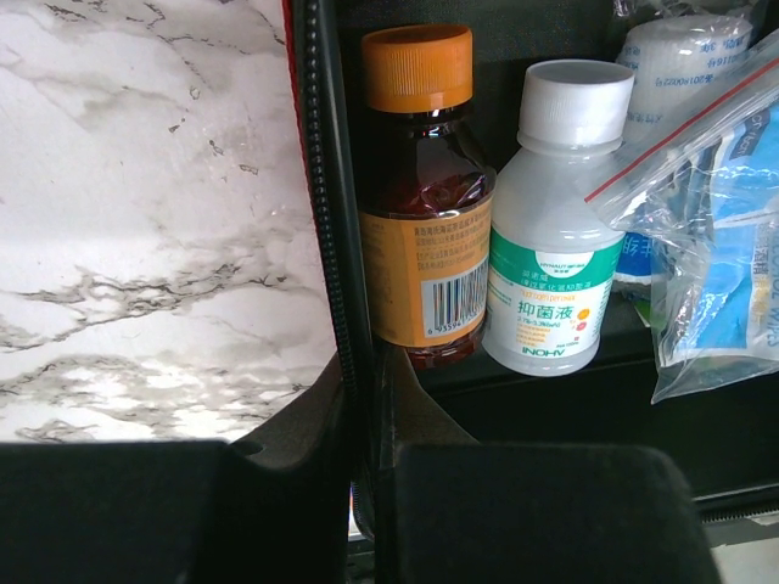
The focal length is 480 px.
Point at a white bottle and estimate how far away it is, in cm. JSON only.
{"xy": [553, 252], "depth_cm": 14.3}
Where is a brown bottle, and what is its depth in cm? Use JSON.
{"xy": [426, 183], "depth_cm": 12.7}
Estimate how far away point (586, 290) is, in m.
0.152
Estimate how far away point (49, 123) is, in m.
0.147
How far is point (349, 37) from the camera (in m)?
0.139
